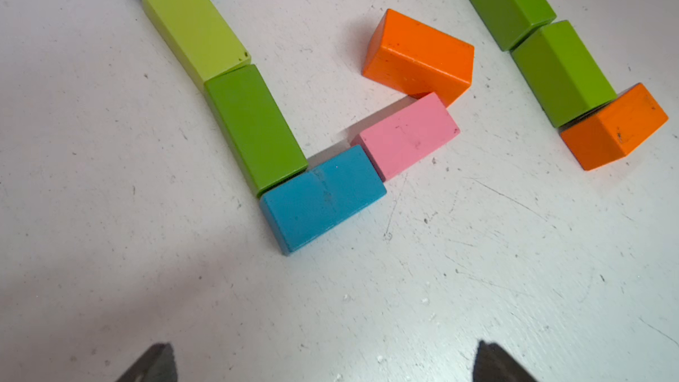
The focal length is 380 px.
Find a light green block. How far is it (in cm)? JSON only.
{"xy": [569, 85], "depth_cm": 25.0}
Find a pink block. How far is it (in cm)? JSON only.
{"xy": [411, 132], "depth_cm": 21.4}
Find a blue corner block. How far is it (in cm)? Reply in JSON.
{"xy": [306, 205], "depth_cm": 18.3}
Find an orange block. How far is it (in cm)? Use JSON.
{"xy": [415, 60], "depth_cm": 21.7}
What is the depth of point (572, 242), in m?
0.236
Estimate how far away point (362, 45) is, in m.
0.247
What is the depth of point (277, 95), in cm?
21.7
